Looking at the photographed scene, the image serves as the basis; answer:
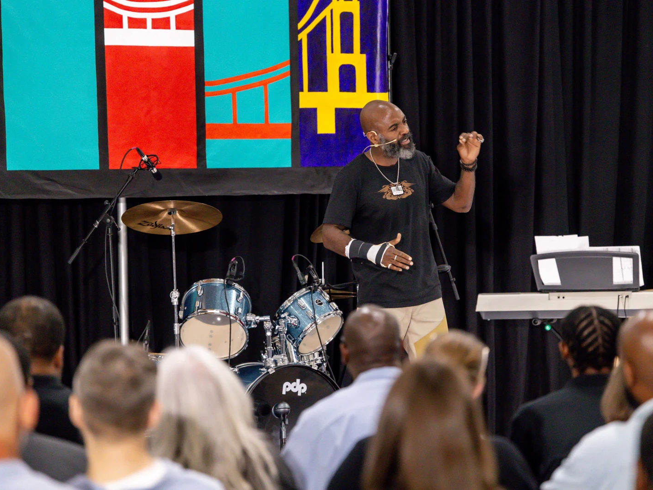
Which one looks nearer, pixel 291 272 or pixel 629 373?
pixel 629 373

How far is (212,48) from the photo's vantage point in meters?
9.53

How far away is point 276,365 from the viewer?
8.92 m

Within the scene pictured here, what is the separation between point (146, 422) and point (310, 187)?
689 centimetres

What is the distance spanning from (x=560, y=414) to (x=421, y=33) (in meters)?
6.30

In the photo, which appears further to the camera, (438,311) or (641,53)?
(641,53)

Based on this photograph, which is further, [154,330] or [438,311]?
[154,330]

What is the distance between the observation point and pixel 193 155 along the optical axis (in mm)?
9539

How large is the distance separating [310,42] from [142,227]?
5.51 feet

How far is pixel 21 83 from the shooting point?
9189 mm

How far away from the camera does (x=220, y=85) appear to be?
31.3ft

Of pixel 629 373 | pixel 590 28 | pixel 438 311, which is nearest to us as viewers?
pixel 629 373

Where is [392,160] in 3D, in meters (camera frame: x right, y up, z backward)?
(0.35, 0.45, -7.97)

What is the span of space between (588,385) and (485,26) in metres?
6.37

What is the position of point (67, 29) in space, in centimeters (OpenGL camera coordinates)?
(-160, 133, -925)

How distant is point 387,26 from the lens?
988cm

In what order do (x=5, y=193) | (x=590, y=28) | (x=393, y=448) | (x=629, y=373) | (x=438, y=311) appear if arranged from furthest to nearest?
(x=590, y=28) > (x=5, y=193) > (x=438, y=311) > (x=629, y=373) > (x=393, y=448)

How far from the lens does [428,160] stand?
8.27m

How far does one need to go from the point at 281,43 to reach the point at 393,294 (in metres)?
2.63

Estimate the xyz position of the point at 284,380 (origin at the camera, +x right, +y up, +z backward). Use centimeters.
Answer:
(-24, -79, -868)

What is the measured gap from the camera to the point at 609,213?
431 inches

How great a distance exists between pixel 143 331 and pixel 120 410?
6919 millimetres

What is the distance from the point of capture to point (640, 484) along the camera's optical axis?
105 inches
